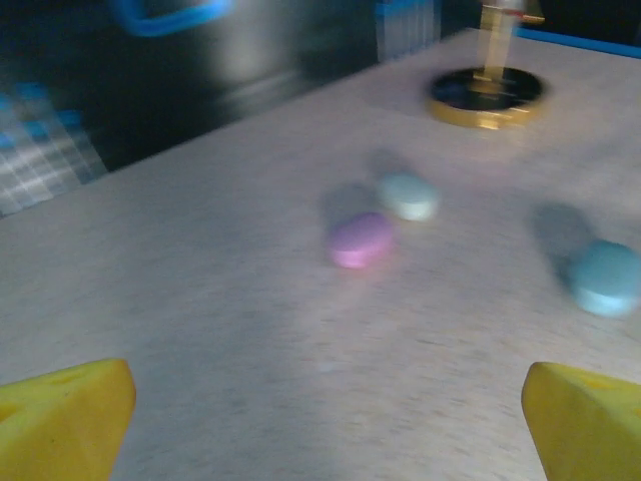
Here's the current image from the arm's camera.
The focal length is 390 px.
**The spot at <462, 410> vs the spot at <109, 242>, which is nearer the lens?**
The spot at <462, 410>.

**Give an estimate of the distance between the spot at <275, 408> and the spot at <36, 211>. [inches] No need to be exact.**
17 in.

**What is the direct line distance between the spot at <463, 42> and the spot at <492, 367>? [inches] No need to be exact.**
26 in.

**how much farther is the spot at <463, 42> compared to the spot at <412, 221>
[inches] No need to be exact.**
13 in.

**Please identify which of the spot at <275, 408> and the spot at <36, 211> is nearest the camera.**
The spot at <275, 408>.

**Checking: how far is the spot at <412, 221> from the spot at <109, 242>? [inches] No need to be exact.**
13 in.

